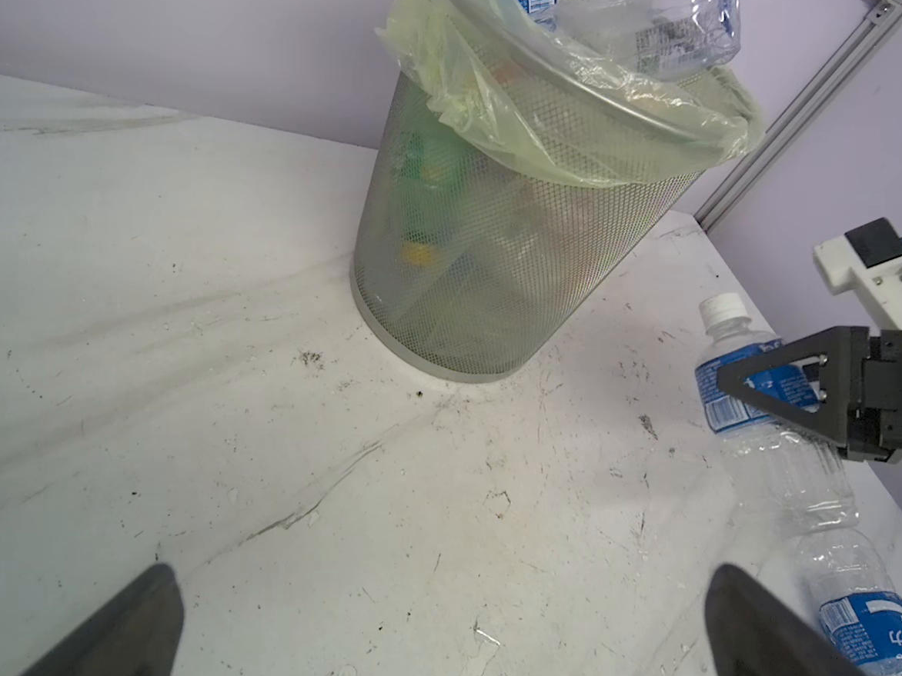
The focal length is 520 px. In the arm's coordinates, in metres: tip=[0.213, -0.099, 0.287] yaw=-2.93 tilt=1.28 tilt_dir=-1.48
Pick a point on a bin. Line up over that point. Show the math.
Bin: at (485, 248)
Spot straight below the gripper: below the picture
Error right in the picture ≈ 0.079 m
Error up in the picture ≈ 0.260 m
Picture right, in the arm's axes = (cos(yaw), sin(yaw)) = (cos(-2.93), sin(-2.93)) = (-0.978, -0.210)
Picture up, in the arm's axes = (-sin(yaw), cos(yaw)) = (0.210, -0.978)
Move = error right * picture right + error up * picture up = 0.079 * (-0.978, -0.210) + 0.260 * (0.210, -0.978) = (-0.023, -0.271) m
New position = tip + move = (0.213, -0.099) + (-0.023, -0.271) = (0.190, -0.370) m
Length of the move = sqrt((-0.023)^2 + (-0.271)^2) = 0.272 m
Lined up already (within 0.02 m)? 0.272 >= 0.02, so no
